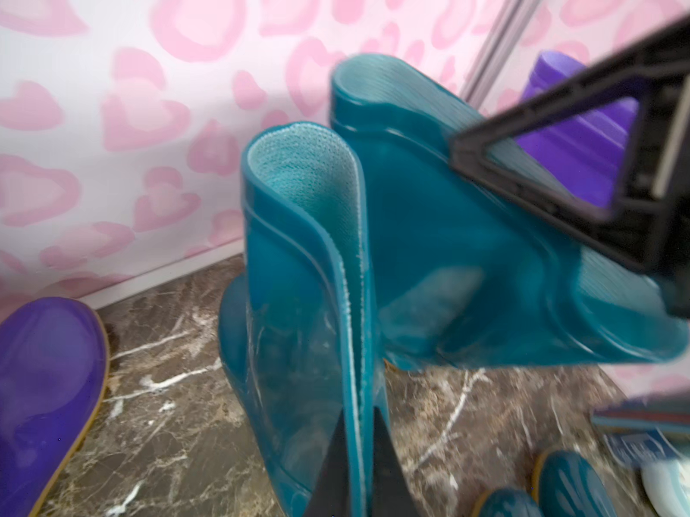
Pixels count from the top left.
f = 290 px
does the spot at <368, 147> sit further than 8 cm away from the lens
Yes
depth from camera for the spot at <20, 52>
Use cm. No need to be exact. Just the number.
19
Under 30 cm from the camera, the spot at <391, 166>?
Yes
Depth to the spot at <95, 176>, please. Use cm. No need to be exact. Just the number.
26
Estimate depth: the spot at <174, 33>. Use cm. No need to be exact. Just the number.
22
Which sits further from the lens, the spot at <650, 62> or the spot at <52, 377>?
spot at <52, 377>
how far apart the spot at <52, 377> and the spot at <368, 147>
Use cm. No need to be exact. Just the number.
31
